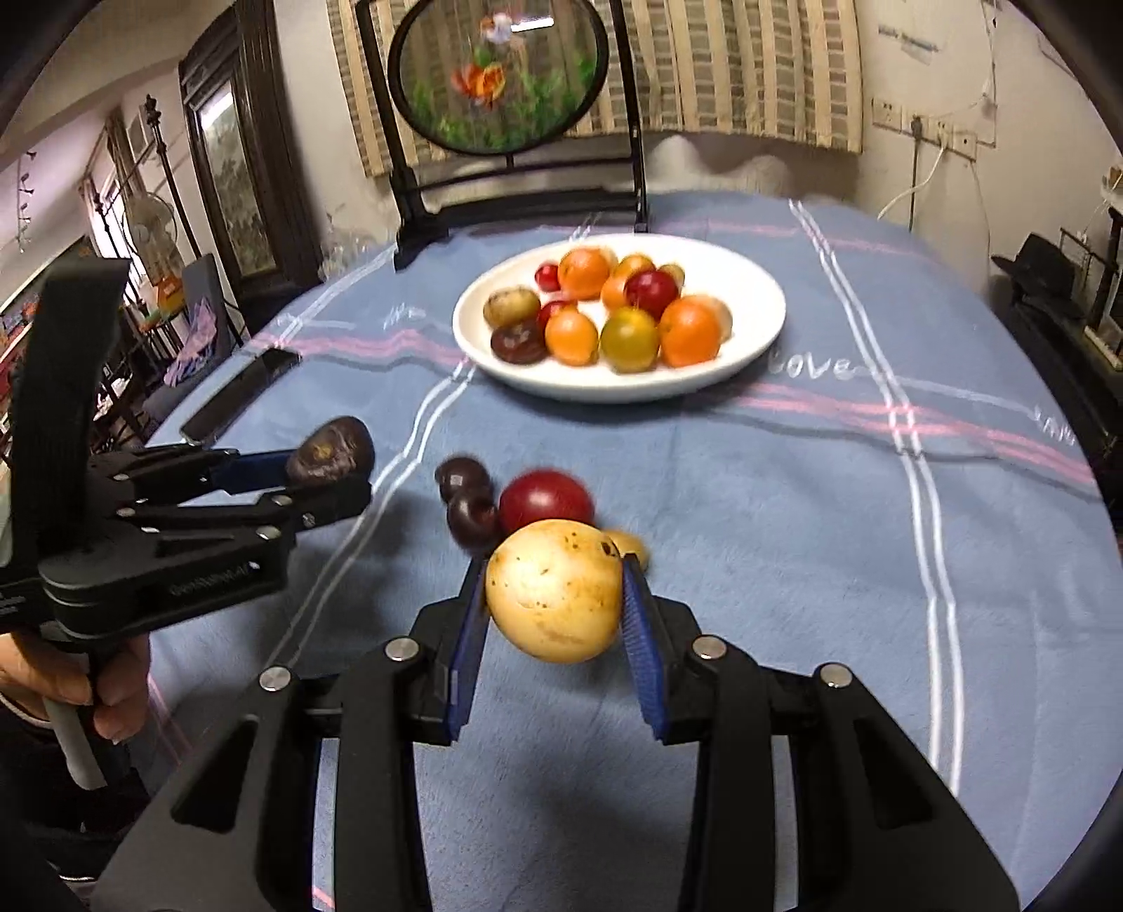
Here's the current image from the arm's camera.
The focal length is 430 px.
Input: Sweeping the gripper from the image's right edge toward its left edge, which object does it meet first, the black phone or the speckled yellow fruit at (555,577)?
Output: the speckled yellow fruit
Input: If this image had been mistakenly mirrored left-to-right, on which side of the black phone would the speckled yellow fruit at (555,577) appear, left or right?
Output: left
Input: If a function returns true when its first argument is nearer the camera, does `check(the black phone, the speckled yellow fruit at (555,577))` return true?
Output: no
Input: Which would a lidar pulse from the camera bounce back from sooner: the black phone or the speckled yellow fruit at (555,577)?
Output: the speckled yellow fruit
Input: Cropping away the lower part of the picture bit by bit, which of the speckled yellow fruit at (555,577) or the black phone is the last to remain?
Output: the black phone
